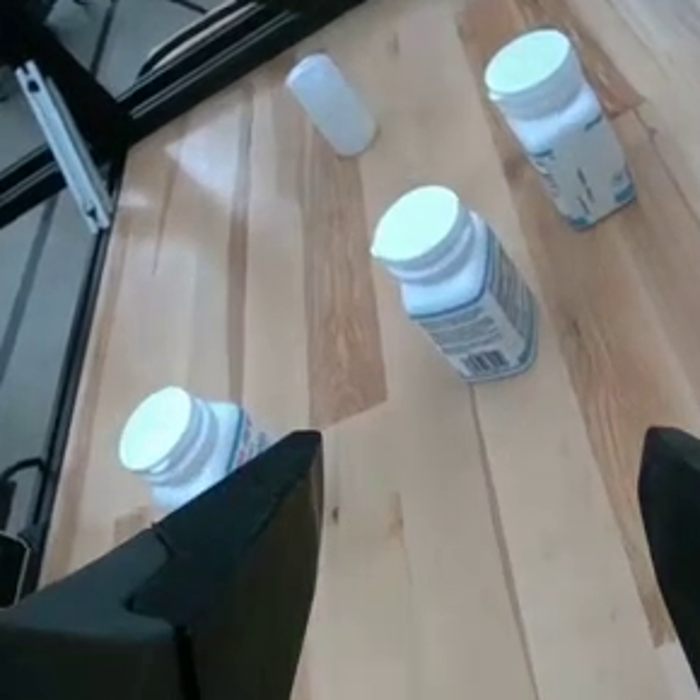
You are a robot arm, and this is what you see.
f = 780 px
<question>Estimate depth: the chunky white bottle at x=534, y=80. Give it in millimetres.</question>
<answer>about 332 mm</answer>
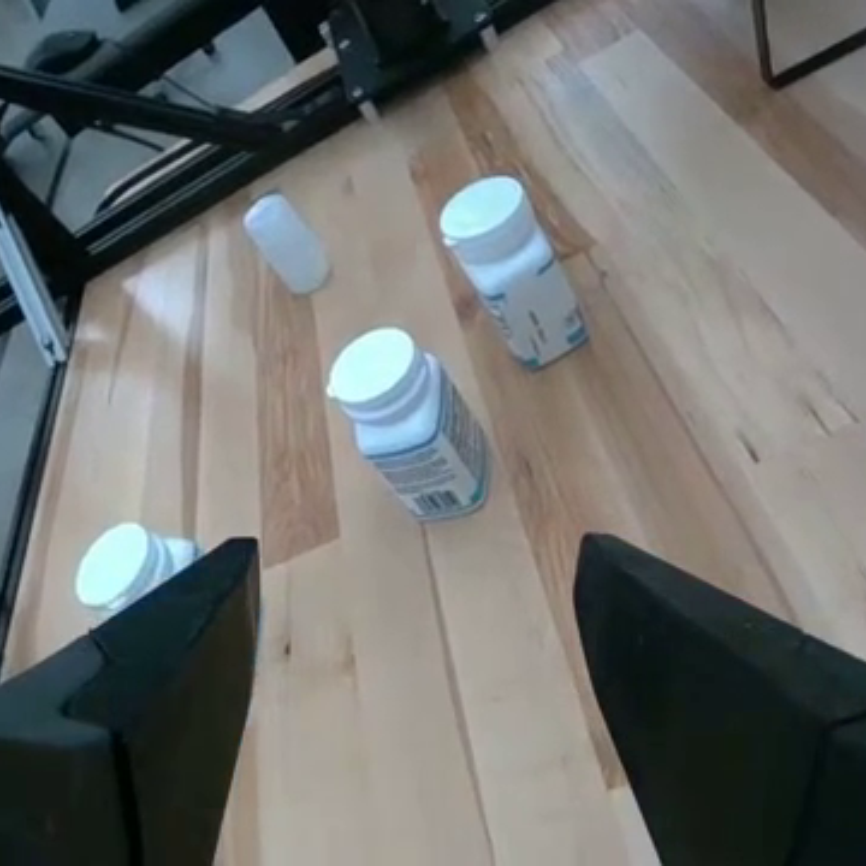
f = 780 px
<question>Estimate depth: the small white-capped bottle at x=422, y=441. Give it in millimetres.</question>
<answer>about 322 mm</answer>
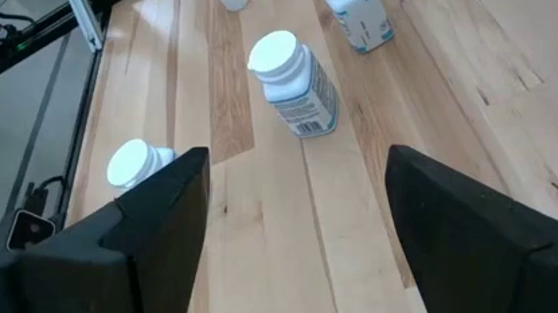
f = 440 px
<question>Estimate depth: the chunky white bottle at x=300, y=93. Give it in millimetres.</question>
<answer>about 322 mm</answer>
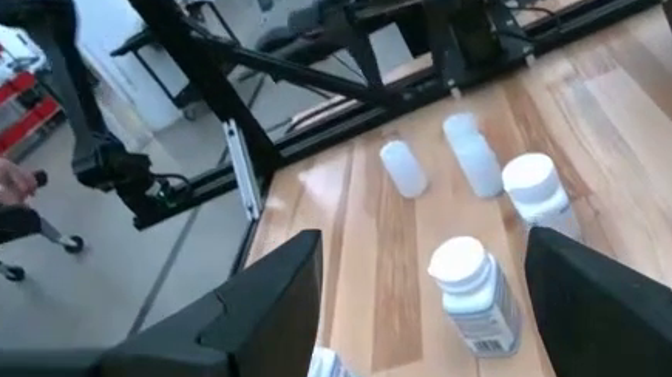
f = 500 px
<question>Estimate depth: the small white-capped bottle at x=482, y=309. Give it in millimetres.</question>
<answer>about 338 mm</answer>
